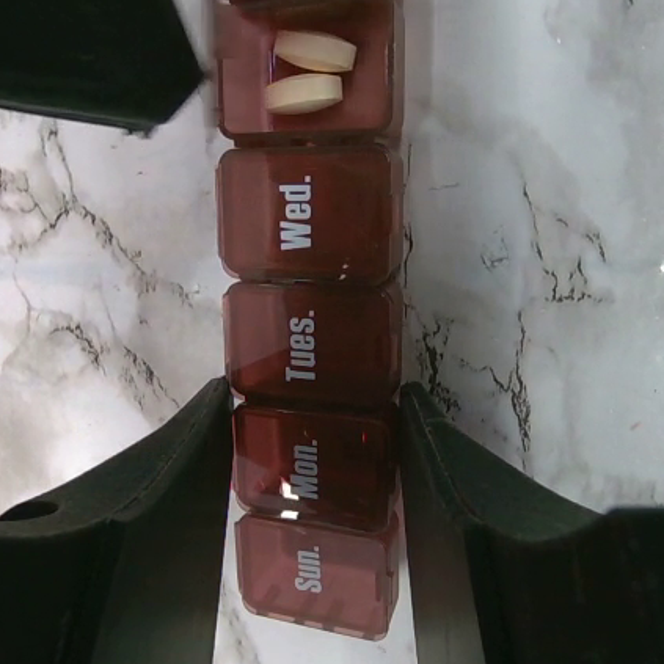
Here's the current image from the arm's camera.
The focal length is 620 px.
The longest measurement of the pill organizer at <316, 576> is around 3.9 cm.
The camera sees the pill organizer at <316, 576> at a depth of 14.5 cm.
